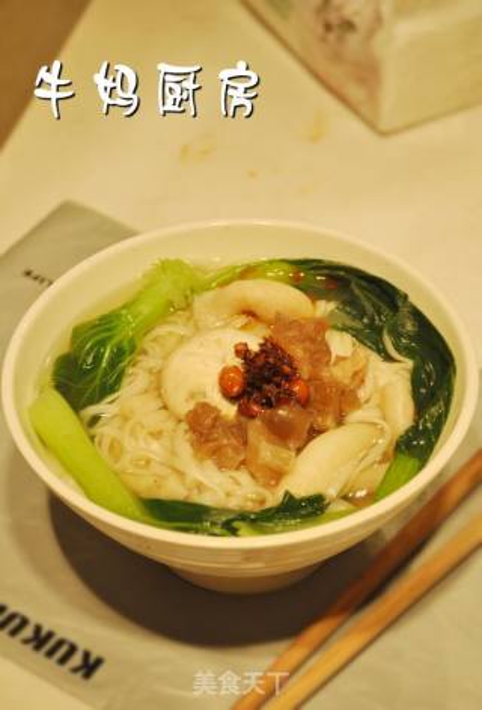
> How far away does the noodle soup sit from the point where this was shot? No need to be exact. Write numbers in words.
forty-five centimetres
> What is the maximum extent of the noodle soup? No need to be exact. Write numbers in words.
fifteen centimetres
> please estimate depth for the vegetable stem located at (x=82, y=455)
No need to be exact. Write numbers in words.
forty-five centimetres
